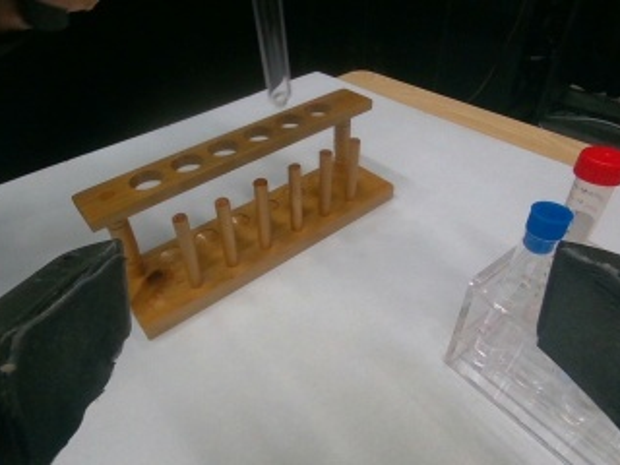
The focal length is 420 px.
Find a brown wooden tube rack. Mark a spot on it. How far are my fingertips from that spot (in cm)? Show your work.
Where the fingertips would meet: pixel (323, 256), depth ≈ 11.2 cm
Brown wooden tube rack: pixel (258, 235), depth ≈ 31.6 cm
Forward = object depth - fingertip depth = 31.6 - 11.2 = 20.4 cm
Right of the fingertips ≈ -3.2 cm
Down from the fingertips ≈ -0.4 cm
Distance = sqrt(forward^2 + right^2 + down^2) = sqrt(20.4^2 + (-3.2)^2 + (-0.4)^2) = 20.7 cm
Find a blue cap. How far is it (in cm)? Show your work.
Pixel: (551, 216)
Opposite edges: (538, 253), (554, 204)
Apparent span = sqrt((554 - 538)^2 + (253 - 204)^2) = 52 px
Actual span ≈ 2.3 cm
Depth = focal length * actual span / apparent span = 420 * 2.3 / 52 = 18.6 cm
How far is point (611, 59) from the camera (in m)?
1.787
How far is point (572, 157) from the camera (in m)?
0.458
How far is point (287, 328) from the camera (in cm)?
28.3
